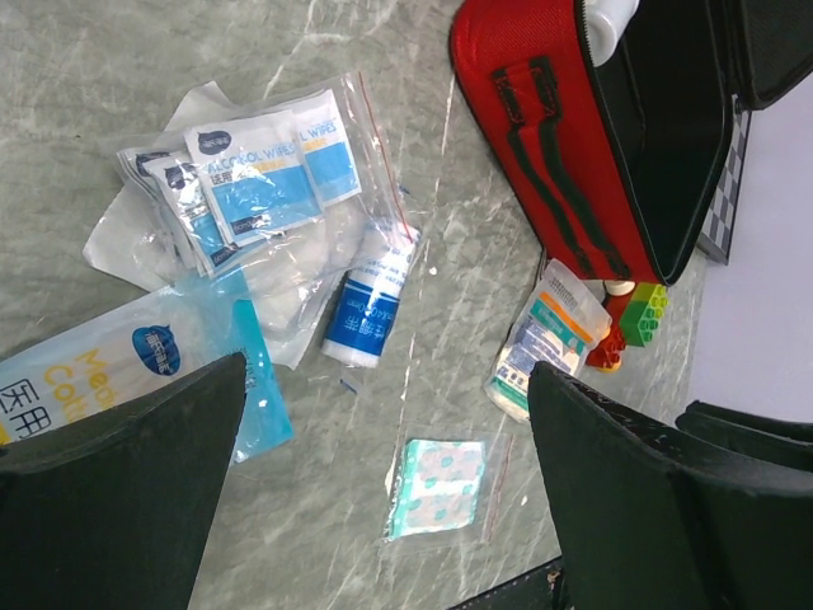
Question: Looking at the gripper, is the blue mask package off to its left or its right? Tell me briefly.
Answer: Left.

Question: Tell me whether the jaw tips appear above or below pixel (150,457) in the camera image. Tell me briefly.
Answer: In the camera image, the jaw tips are above pixel (150,457).

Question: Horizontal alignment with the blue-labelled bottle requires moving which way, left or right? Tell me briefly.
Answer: left

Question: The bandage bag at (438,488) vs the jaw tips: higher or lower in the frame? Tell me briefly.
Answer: The bandage bag at (438,488) is lower in the frame.

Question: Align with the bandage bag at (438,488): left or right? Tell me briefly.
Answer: Hmm, right.

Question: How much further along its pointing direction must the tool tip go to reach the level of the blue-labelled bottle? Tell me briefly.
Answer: Roughly 8.6 centimeters ahead of the tips.

